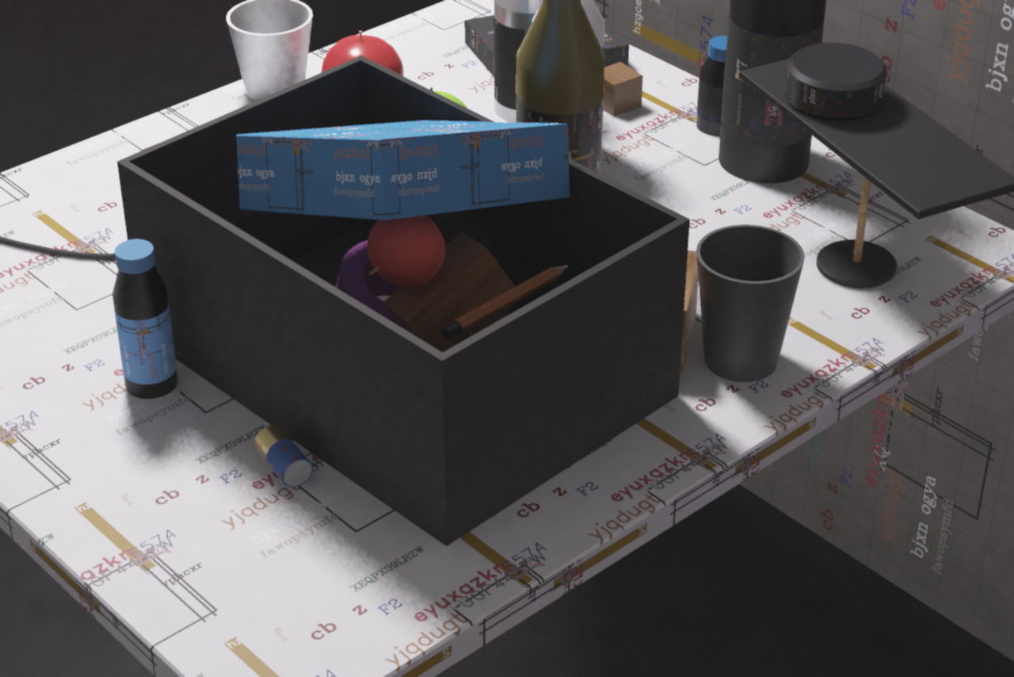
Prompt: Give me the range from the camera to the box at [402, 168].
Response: approximately 4.6 ft

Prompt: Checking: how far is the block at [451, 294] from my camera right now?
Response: approximately 4.9 ft

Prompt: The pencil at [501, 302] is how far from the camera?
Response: approximately 4.9 ft

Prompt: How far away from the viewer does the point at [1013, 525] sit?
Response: approximately 6.9 ft

